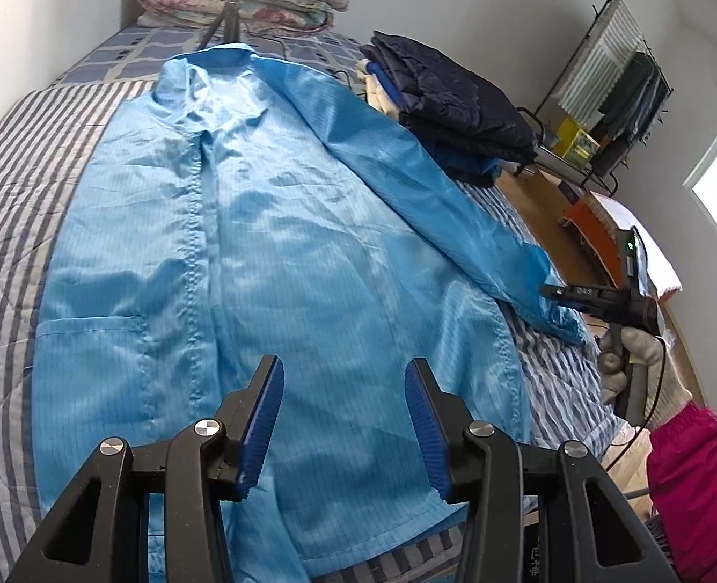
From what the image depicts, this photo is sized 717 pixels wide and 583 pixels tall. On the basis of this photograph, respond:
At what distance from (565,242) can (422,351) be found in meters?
1.927

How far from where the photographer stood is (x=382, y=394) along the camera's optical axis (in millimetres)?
299

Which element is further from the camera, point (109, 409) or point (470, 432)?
point (109, 409)

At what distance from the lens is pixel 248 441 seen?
0.243 feet

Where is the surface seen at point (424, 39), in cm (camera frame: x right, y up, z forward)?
(39.3, 140.1, 144.4)

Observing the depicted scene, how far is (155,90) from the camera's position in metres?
0.438

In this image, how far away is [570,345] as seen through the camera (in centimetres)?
47.9

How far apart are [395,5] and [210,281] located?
5.873 feet

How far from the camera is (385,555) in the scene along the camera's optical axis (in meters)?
0.209

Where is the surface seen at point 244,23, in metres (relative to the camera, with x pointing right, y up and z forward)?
(-0.429, 1.045, 0.926)

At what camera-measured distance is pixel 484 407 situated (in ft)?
1.081

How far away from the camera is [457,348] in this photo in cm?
35.9

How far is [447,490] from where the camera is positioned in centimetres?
6.9

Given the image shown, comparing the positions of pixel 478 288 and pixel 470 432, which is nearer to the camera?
pixel 470 432

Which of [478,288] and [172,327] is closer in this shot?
[172,327]

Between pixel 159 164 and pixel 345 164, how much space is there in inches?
11.29

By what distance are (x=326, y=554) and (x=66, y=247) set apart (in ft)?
1.176

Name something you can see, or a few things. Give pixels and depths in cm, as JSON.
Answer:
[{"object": "blue coat", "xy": [255, 275], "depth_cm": 31.6}, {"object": "dark folded clothes", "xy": [454, 108], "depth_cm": 49.1}]
